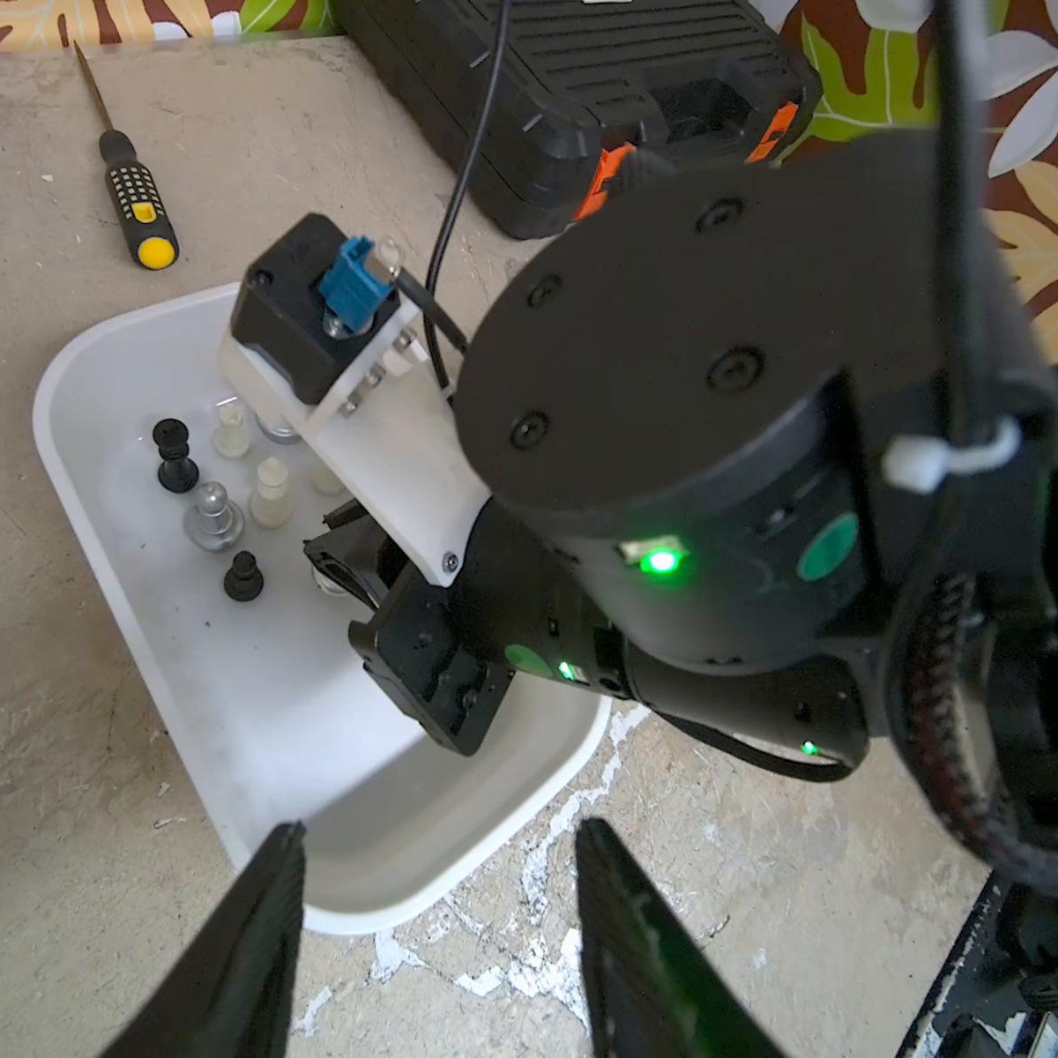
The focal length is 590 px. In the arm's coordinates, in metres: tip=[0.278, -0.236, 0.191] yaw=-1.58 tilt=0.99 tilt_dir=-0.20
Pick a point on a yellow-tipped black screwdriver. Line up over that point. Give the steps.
Yellow-tipped black screwdriver: pixel (145, 222)
Spot straight below the gripper: (330, 858)
Offset right in the picture ≈ -0.128 m
Offset up in the picture ≈ 0.282 m
Picture right, in the arm's axes = (cos(yaw), sin(yaw)) = (cos(-1.58), sin(-1.58)) = (-0.009, -1.000)
Picture up, in the arm's axes = (-sin(yaw), cos(yaw)) = (1.000, -0.009)
Move = offset right × picture right + offset up × picture up = -0.128 × (-0.009, -1.000) + 0.282 × (1.000, -0.009) = (0.283, 0.125) m
New position = tip + move = (0.278, -0.236) + (0.283, 0.125) = (0.561, -0.111) m
Length of the move = √(0.283² + 0.125²) = 0.309 m
Lined up to begin with (within 0.02 m)? 0.309 ≥ 0.02, so no
